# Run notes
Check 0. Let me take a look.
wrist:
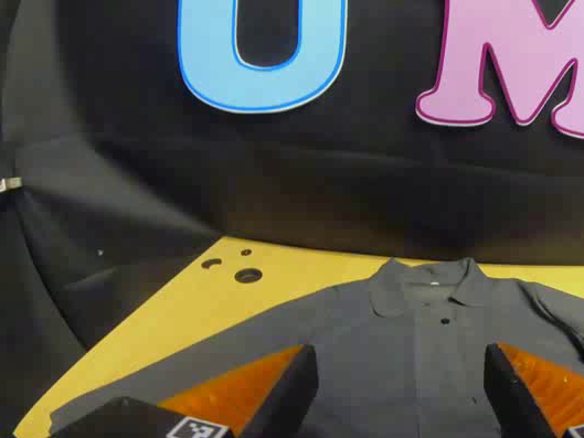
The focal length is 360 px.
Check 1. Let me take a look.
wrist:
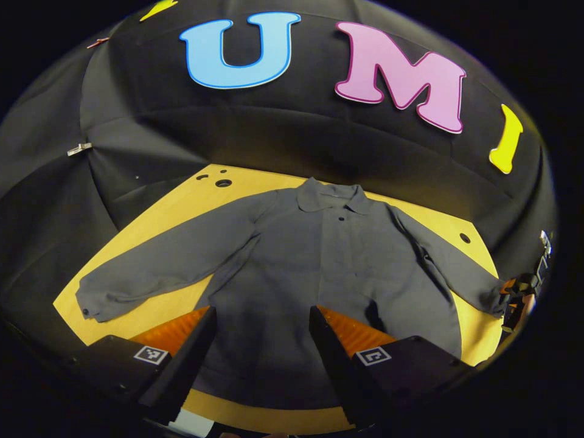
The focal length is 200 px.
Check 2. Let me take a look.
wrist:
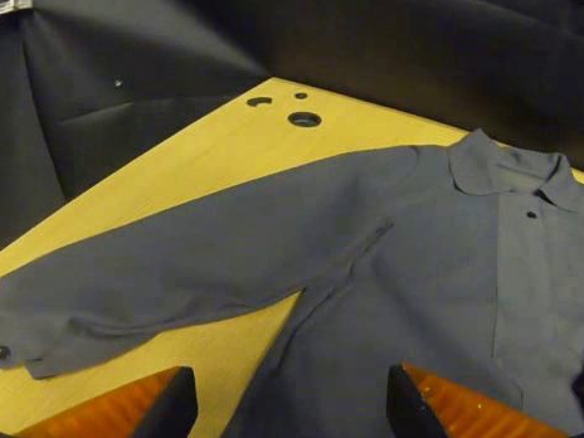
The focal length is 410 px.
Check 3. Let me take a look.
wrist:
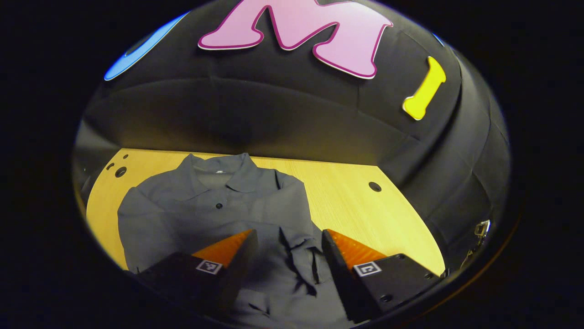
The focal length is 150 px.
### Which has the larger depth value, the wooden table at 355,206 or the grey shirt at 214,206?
the wooden table

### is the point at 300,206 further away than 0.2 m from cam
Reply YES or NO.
YES

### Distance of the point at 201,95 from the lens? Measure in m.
0.223 m

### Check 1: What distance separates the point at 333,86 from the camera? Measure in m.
0.355 m

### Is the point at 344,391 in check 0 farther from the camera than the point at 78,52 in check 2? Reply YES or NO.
NO

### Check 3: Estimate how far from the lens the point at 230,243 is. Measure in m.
0.103 m

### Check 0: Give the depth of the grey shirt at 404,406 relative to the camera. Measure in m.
0.359 m

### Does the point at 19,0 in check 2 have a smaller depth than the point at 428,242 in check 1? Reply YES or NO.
NO

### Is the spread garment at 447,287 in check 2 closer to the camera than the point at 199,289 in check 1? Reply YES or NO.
NO

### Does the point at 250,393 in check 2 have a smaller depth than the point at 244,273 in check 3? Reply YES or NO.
NO

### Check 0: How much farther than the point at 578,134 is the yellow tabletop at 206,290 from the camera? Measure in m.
0.251 m

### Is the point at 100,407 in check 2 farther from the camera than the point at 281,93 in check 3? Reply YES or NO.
NO

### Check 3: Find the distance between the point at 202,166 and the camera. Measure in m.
0.327 m

